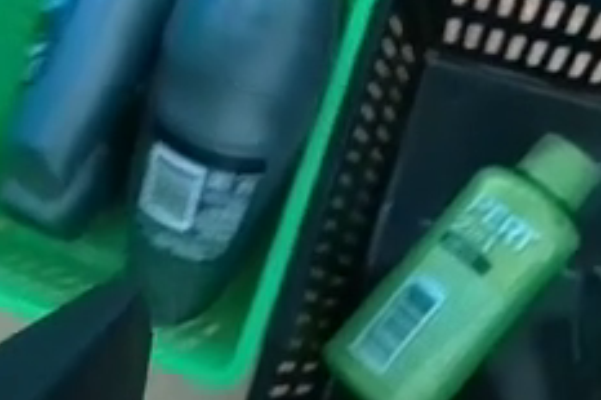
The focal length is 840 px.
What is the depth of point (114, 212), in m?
0.267
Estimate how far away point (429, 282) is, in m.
0.244
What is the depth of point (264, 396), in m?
0.218
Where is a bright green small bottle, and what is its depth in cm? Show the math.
Location: (460, 287)
Opposite edges: (424, 234), (519, 317)
Size in pixels = √((519 - 424)² + (317 - 234)²) = 126 px
True size ≈ 3.6 cm
Depth = focal length × true size / size in pixels = 840 × 3.6 / 126 = 24.0 cm
